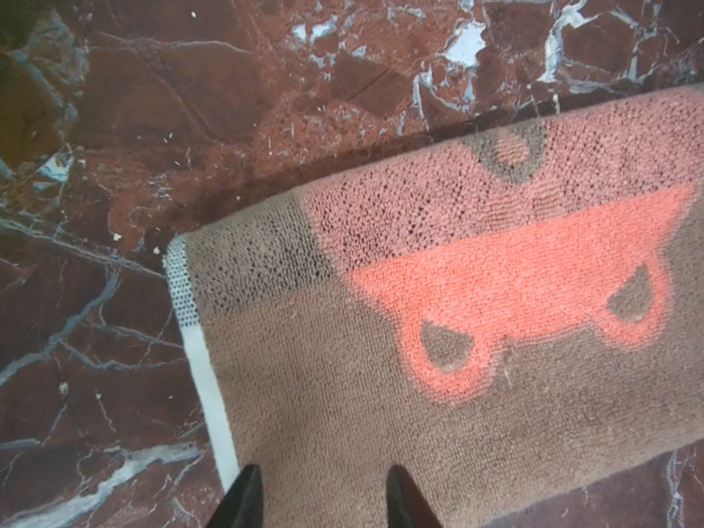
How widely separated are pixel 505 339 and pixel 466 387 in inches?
0.92

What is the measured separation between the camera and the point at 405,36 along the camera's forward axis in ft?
0.52

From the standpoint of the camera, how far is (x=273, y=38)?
14.8 centimetres

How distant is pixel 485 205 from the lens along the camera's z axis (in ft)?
0.45

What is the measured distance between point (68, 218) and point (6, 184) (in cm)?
2.5

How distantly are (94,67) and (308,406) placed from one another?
14.6cm

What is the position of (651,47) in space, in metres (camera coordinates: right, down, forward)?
(0.134, -0.091, 0.178)

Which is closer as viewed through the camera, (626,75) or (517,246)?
(517,246)

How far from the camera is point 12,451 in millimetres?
124

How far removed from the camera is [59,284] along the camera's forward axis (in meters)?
0.13

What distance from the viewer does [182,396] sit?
0.14 metres

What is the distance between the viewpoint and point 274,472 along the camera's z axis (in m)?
0.12

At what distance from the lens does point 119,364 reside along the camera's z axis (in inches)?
5.19

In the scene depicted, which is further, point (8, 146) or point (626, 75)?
point (626, 75)

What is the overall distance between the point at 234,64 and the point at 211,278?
0.08 metres

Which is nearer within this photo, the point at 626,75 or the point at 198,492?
the point at 198,492

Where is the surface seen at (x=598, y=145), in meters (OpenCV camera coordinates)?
(0.093, -0.042, 0.146)

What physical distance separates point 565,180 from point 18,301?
0.699 ft

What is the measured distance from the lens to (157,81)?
14.0 cm

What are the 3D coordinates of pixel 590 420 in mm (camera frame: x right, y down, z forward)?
(92, 57, 143)

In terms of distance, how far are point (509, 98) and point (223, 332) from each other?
15.0 cm
